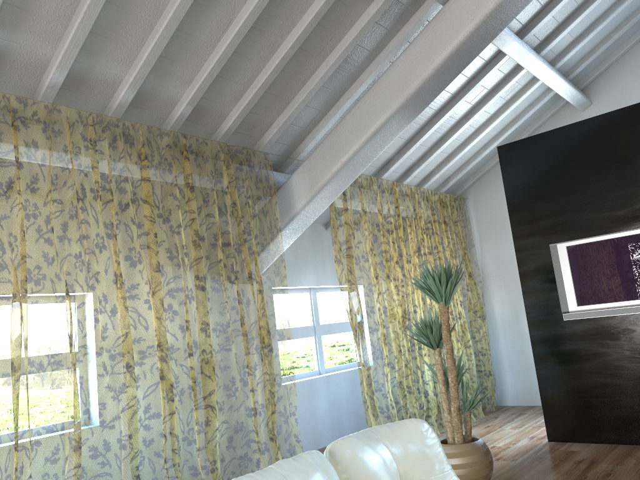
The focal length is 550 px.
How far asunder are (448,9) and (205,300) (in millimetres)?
10124

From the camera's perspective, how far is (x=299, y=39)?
366 centimetres

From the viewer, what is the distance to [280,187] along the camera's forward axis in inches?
182

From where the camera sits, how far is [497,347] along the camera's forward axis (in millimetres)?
6703

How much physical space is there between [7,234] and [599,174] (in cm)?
739

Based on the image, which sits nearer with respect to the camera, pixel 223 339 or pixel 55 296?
pixel 55 296

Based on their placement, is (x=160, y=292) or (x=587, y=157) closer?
(x=587, y=157)

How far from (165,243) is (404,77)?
19.5 feet

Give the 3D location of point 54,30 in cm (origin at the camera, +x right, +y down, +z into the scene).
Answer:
(-140, -110, 291)

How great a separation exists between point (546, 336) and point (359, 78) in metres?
2.67

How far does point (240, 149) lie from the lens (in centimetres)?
953

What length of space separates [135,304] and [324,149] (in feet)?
17.3

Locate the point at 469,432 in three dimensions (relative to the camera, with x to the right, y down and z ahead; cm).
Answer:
(105, 135, 389)

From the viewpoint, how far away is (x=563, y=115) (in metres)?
6.32

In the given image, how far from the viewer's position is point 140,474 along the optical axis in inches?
293

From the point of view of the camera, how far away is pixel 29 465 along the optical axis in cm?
497

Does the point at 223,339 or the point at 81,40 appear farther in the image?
the point at 223,339

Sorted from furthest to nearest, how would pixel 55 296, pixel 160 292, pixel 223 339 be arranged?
pixel 160 292
pixel 223 339
pixel 55 296

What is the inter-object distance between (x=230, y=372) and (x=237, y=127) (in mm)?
5554

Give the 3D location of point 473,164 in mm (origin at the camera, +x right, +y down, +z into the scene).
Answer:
(1795, -888, 6483)

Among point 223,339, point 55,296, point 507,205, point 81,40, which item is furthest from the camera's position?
point 223,339

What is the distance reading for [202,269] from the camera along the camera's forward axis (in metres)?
13.2

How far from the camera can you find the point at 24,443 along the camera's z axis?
254 inches
